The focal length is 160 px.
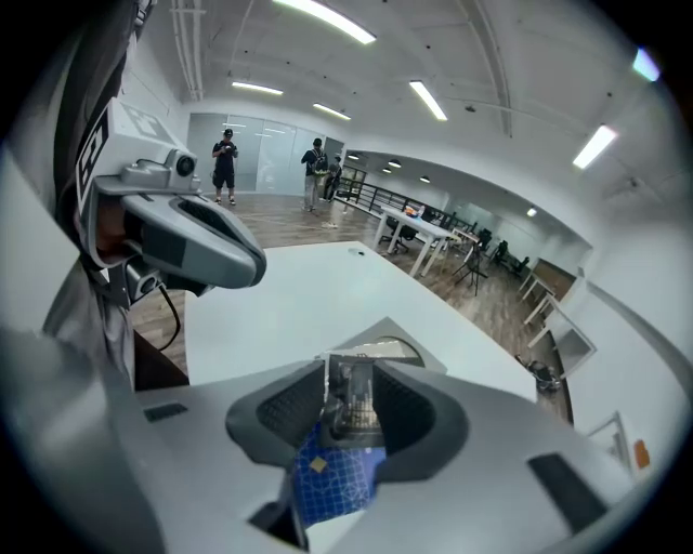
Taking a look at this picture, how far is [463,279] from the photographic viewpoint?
2794 mm

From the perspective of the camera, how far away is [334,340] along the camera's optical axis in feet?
0.87

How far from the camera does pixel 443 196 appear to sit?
4.29 metres

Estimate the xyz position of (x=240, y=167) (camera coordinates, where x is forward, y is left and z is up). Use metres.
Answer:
(3.575, 3.014, 3.191)

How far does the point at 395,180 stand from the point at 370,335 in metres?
6.20

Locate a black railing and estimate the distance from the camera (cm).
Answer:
(374, 198), 518.3 cm

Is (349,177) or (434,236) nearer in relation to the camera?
(434,236)

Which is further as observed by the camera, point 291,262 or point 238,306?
point 291,262

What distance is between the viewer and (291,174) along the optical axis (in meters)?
4.62

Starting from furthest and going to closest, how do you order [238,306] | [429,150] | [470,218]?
[470,218] → [429,150] → [238,306]

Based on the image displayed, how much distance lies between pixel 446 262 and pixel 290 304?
3.78 metres

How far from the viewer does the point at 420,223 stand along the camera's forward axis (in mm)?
1939

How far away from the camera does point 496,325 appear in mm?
1830

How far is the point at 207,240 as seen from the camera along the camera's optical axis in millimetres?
72

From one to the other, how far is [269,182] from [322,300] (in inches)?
219.29

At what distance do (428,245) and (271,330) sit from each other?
6.358ft

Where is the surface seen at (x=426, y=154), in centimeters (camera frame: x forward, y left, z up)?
(336.7, -200.5, 325.7)

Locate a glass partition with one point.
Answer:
[261,146]

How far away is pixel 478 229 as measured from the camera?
410.5 centimetres
